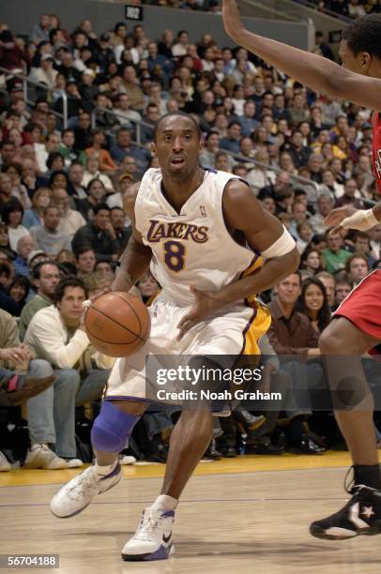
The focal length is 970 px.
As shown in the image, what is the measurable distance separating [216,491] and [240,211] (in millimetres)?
2247

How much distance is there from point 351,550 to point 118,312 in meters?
1.36

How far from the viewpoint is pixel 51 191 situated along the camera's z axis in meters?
10.5

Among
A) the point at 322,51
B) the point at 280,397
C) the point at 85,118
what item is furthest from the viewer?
the point at 322,51

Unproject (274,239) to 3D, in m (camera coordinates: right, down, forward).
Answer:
(0.37, -0.21, 4.25)

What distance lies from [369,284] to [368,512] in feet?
2.90

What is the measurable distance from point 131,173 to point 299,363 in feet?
15.1

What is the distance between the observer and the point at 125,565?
11.7 feet

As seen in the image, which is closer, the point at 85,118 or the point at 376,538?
the point at 376,538

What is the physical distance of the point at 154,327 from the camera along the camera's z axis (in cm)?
429

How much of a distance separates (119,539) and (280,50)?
2.23 metres

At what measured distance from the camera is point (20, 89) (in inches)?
499

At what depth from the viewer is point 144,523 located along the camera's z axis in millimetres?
3791

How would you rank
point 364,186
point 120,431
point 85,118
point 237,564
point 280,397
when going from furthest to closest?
point 364,186, point 85,118, point 280,397, point 120,431, point 237,564

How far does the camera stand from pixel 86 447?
24.1 ft

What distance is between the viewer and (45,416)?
6918 mm

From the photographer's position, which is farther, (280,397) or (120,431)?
(280,397)

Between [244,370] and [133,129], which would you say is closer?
[244,370]

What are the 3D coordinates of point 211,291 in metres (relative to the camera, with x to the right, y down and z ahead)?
(0.09, 0.02, 4.30)

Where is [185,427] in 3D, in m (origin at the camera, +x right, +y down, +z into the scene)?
(-0.02, 0.57, 3.90)

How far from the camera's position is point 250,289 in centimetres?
419

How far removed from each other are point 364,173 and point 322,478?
32.1 ft

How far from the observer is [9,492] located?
5.66 meters
